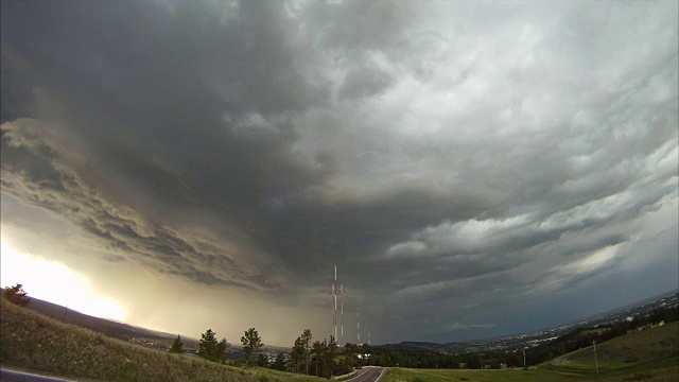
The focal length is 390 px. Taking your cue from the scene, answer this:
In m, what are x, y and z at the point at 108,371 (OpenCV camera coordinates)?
(-14.73, 11.55, 24.98)

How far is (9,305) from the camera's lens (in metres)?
26.5

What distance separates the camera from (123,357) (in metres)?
28.9

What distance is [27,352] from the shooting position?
70.7ft

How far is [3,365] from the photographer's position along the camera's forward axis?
19.7m

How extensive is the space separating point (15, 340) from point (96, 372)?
186 inches

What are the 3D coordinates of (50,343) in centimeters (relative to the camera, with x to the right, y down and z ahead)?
(-1778, 936, 2408)

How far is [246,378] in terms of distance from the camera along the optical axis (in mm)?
39656

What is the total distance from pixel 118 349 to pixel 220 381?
8587mm

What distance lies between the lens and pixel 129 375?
86.1 ft

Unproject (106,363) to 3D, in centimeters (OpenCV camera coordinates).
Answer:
(-1548, 1146, 2602)

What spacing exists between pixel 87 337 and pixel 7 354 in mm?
8812

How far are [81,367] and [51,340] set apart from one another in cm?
294

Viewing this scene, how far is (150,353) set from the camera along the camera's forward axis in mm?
34062

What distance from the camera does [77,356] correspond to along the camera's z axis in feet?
81.1

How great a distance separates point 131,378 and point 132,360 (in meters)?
3.54

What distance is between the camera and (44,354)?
73.0ft
